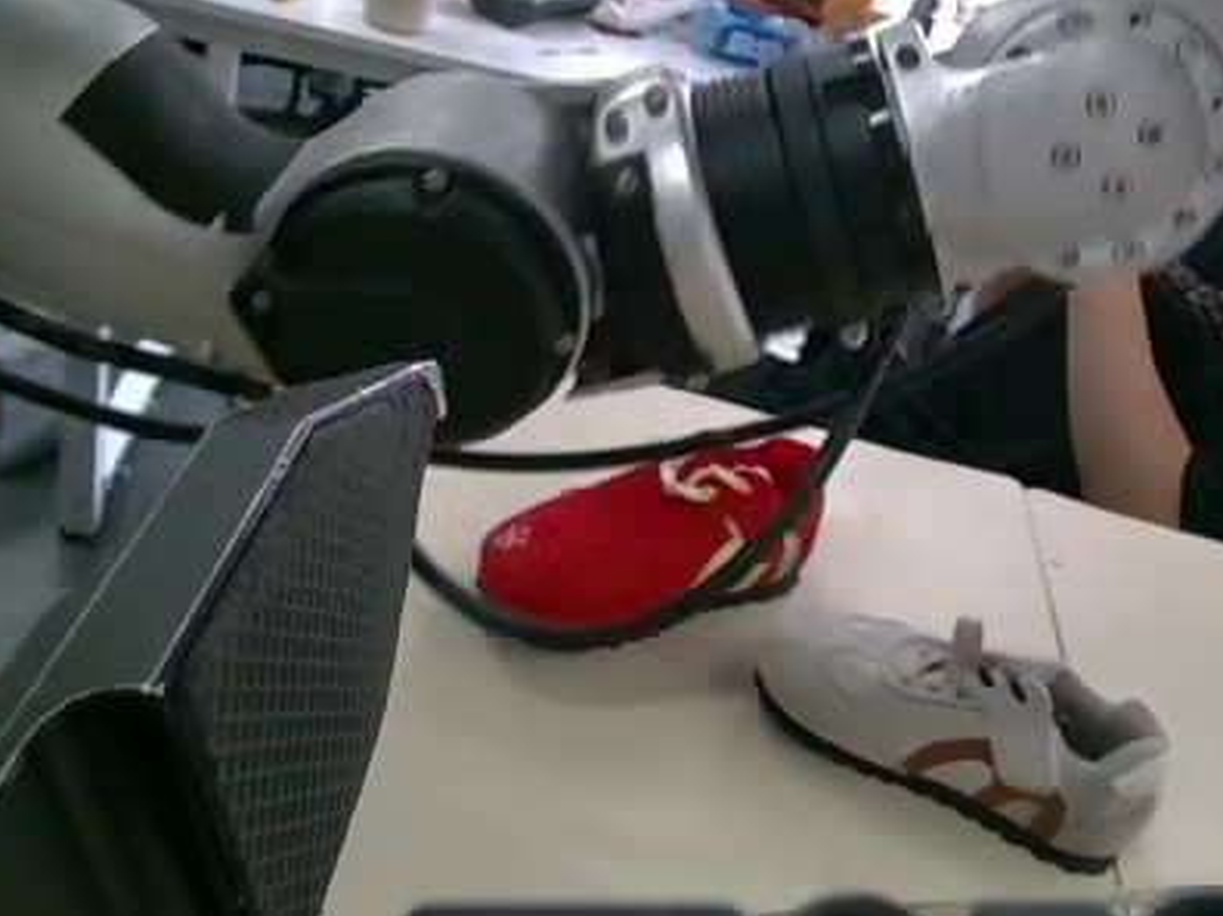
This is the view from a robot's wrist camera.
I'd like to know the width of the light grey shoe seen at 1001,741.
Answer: About 6.0 cm, judging by the image.
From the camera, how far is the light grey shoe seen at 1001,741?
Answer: 45.1 cm from the camera.
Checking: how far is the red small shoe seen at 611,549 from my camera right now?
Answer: 50.1 cm from the camera.
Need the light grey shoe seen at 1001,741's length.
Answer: 15.7 cm end to end.
